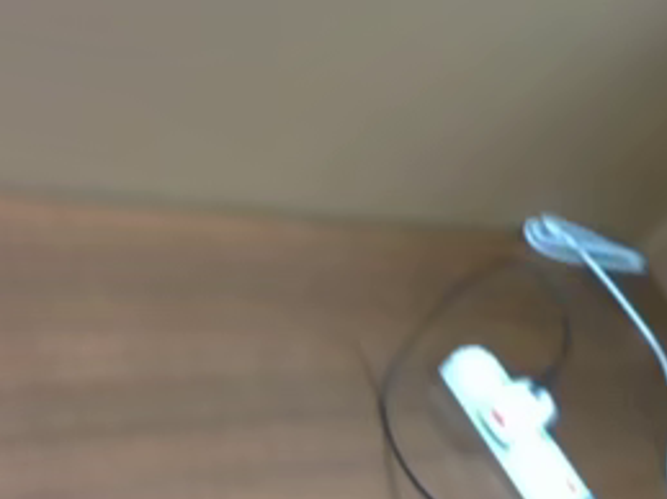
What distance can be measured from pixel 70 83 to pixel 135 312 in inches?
7.05

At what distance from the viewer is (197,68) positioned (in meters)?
0.689

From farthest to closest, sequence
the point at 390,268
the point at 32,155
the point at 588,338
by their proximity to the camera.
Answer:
1. the point at 588,338
2. the point at 390,268
3. the point at 32,155

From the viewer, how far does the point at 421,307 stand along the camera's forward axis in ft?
2.772

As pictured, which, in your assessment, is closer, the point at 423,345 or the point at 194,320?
the point at 194,320

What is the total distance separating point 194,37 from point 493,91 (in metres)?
0.303

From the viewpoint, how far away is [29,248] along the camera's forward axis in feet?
2.247

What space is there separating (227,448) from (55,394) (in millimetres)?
127

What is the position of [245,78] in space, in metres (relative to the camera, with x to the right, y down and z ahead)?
(-0.069, -0.139, 0.714)

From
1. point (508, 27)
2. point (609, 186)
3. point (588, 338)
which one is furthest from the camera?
point (609, 186)

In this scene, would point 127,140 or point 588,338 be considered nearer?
point 127,140

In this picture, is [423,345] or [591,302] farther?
[591,302]

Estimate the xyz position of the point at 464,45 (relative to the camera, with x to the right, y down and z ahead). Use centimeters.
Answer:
(12.0, -18.4, 76.0)

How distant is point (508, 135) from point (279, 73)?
282 millimetres

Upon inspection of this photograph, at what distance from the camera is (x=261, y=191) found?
825mm

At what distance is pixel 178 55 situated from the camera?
67.6cm

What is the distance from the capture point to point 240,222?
816 mm

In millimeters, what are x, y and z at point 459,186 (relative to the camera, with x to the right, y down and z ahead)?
(141, -69, 921)

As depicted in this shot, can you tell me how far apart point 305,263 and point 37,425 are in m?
0.308

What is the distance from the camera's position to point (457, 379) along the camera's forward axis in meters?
0.778

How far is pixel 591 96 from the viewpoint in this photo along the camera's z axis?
878 millimetres

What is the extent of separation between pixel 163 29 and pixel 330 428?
33.4cm

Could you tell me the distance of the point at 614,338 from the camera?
96.8 cm
